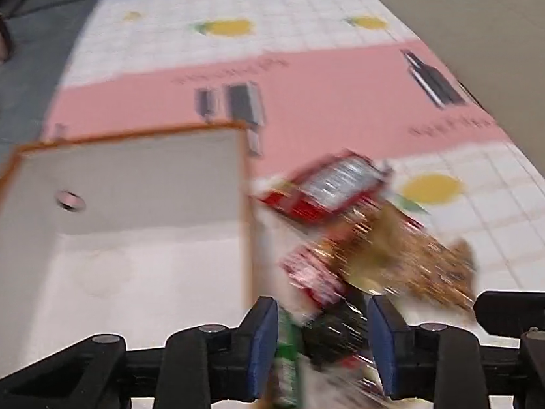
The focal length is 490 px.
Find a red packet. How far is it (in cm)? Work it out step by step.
Pixel: (330, 183)
Edge pixels: (278, 214), (376, 165)
Apparent size = √((376 − 278)² + (214 − 165)²) = 110 px
True size ≈ 10.5 cm
Distance = focal length × true size ÷ apparent size = 490 × 10.5 ÷ 110 = 46.8 cm
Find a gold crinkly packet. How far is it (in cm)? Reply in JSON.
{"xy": [406, 257], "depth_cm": 39.2}
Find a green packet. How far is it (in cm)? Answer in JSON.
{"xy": [290, 365], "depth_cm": 32.4}
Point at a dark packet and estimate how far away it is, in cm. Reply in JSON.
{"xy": [338, 331], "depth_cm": 34.3}
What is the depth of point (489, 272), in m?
0.411
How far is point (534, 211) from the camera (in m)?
0.465
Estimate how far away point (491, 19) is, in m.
0.837
